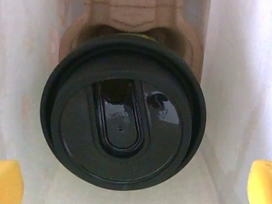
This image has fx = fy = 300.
How far are the tips of the gripper jaws from the coffee at (122, 121)? A rough figure will do. Tell me briefly.
Distance from the fingertips to the coffee at (122, 121): 6 centimeters.
